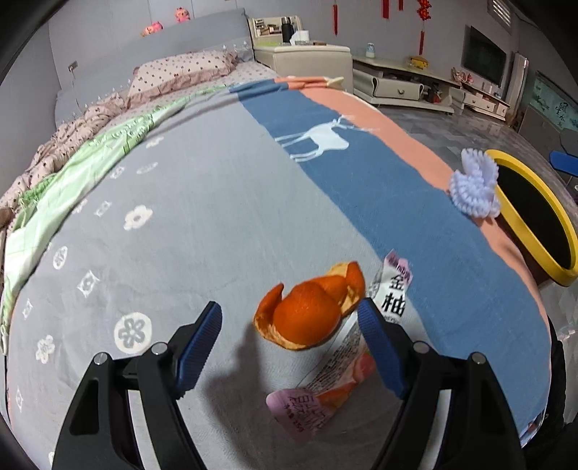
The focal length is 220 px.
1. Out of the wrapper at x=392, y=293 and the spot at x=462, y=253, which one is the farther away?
That's the spot at x=462, y=253.
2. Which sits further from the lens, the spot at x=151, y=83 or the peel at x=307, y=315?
It would be the spot at x=151, y=83.
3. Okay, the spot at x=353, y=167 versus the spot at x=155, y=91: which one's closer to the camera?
The spot at x=353, y=167 sits closer.
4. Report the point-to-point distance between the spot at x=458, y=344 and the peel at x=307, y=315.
roughly 12.2 cm
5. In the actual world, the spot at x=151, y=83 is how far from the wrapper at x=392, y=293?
Looks like 170.1 cm.
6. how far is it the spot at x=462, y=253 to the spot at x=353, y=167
The distance is about 15.6 cm.
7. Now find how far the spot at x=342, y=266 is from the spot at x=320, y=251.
Roughly 4.5 cm.
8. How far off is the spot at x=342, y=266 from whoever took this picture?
Approximately 13.9 cm.
